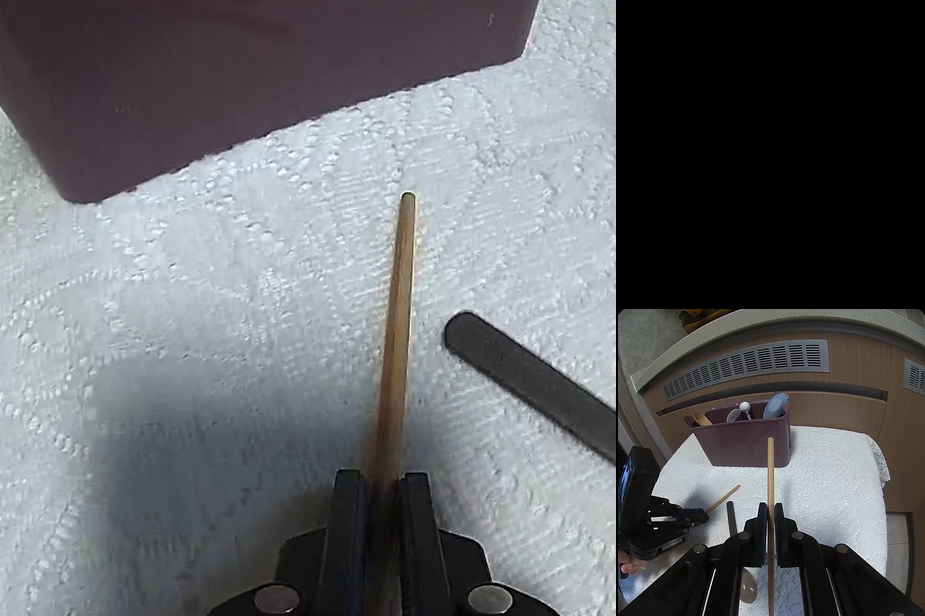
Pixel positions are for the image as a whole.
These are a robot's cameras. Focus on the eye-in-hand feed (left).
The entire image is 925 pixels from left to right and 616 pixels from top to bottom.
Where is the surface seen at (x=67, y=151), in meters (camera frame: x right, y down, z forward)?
(-0.069, -0.045, 0.148)

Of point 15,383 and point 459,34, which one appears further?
point 459,34

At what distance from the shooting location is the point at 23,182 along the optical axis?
6.99 inches

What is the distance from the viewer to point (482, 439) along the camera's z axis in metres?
0.125

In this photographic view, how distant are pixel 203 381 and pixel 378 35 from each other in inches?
4.38

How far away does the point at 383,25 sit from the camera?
0.506 feet

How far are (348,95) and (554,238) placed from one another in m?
0.079

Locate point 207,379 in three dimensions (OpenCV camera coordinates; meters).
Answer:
(-0.025, 0.017, 0.138)

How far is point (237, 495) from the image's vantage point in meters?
0.124

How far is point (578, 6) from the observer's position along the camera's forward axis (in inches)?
8.00

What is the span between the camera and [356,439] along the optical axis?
0.128 m

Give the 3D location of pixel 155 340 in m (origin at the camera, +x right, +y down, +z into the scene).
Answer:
(-0.040, 0.008, 0.144)

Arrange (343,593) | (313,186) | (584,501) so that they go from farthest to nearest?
1. (313,186)
2. (584,501)
3. (343,593)

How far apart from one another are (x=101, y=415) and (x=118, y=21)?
0.097 metres

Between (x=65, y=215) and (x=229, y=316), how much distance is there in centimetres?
6.9

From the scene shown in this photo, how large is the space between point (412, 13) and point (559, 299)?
95 mm

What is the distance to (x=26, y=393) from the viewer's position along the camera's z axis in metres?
0.141

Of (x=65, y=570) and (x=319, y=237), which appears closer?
(x=65, y=570)

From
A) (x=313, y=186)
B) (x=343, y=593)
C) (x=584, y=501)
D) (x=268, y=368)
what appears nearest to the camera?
(x=343, y=593)

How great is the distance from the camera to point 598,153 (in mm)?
163

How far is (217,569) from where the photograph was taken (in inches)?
4.59

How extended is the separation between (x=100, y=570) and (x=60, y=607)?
0.015m

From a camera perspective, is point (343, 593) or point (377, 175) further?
point (377, 175)
